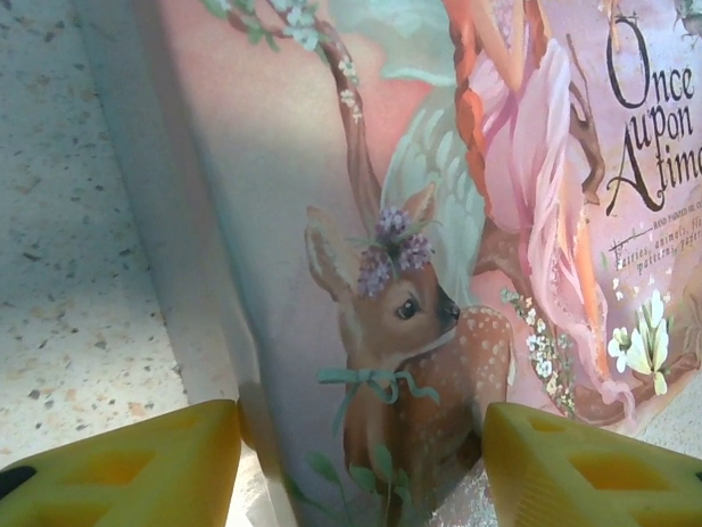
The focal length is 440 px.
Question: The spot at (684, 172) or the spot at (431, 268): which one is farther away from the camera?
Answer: The spot at (684, 172), it's more distant.

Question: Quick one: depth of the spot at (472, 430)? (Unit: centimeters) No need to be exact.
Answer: That's 9cm.

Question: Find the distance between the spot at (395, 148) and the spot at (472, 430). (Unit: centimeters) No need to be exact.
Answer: Around 6cm, point to point.

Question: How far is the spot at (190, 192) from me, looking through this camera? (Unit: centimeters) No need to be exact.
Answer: Around 7cm.

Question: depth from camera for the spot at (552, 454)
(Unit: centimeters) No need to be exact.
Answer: It's about 7cm away.

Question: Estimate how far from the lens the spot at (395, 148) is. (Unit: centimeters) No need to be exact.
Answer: About 8cm from the camera.

